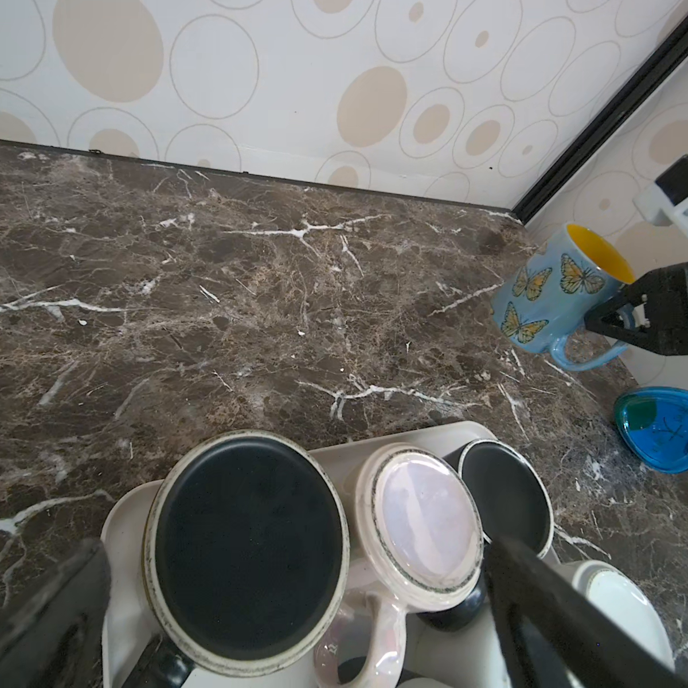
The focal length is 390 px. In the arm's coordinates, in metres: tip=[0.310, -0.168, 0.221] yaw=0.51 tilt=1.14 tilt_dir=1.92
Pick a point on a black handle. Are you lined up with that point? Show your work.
Black handle: at (164, 667)
Going straight down, the gripper lands at: (222, 608)
Gap right in the image ≈ -0.020 m
Gap up in the image ≈ -0.019 m
Image right, in the arm's axes = (cos(yaw), sin(yaw)) = (cos(0.51), sin(0.51)) = (0.873, 0.488)
Image up, in the arm's axes = (-sin(yaw), cos(yaw)) = (-0.488, 0.873)
Move = gap right × image right + gap up × image up = -0.020 × (0.873, 0.488) + (-0.019) × (-0.488, 0.873) = (-0.008, -0.026) m
Target = tip + move = (0.310, -0.168) + (-0.008, -0.026) = (0.302, -0.194) m
Length of the move = √((-0.008)² + (-0.026)²) = 0.027 m
Lined up (within 0.02 m)? 0.027 ≥ 0.02, so no
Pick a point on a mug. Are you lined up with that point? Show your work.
Mug: at (577, 270)
Going straight down, the gripper lands at: (222, 608)
Gap right in the image ≈ 0.302 m
Gap up in the image ≈ 0.254 m
Image right, in the arm's axes = (cos(yaw), sin(yaw)) = (cos(0.51), sin(0.51)) = (0.873, 0.488)
Image up, in the arm's axes = (-sin(yaw), cos(yaw)) = (-0.488, 0.873)
Move = gap right × image right + gap up × image up = 0.302 × (0.873, 0.488) + 0.254 × (-0.488, 0.873) = (0.140, 0.369) m
Target = tip + move = (0.310, -0.168) + (0.140, 0.369) = (0.450, 0.201) m
Length of the move = √(0.140² + 0.369²) = 0.395 m
Lined up (within 0.02 m)? 0.395 ≥ 0.02, so no
